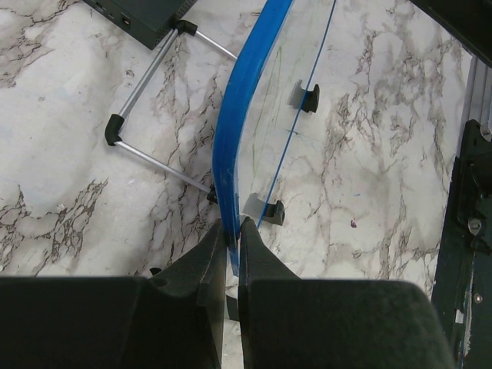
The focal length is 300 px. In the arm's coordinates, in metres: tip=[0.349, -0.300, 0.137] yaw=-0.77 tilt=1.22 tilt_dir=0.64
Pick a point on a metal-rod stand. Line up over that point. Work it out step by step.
Metal-rod stand: pixel (183, 26)
Going straight down, the gripper lands at: (184, 251)
Gap right in the picture ≈ -0.020 m
Gap up in the picture ≈ 0.217 m
Picture right, in the arm's axes = (cos(yaw), sin(yaw)) = (cos(-0.77), sin(-0.77)) = (0.718, -0.696)
Picture up, in the arm's axes = (-sin(yaw), cos(yaw)) = (0.696, 0.718)
Move = gap right × picture right + gap up × picture up = -0.020 × (0.718, -0.696) + 0.217 × (0.696, 0.718) = (0.137, 0.170) m
Goal = tip + move = (0.349, -0.300) + (0.137, 0.170) = (0.486, -0.130) m
Length of the move = √(0.137² + 0.170²) = 0.218 m
Lined up to begin with (within 0.02 m)? 0.218 ≥ 0.02, so no
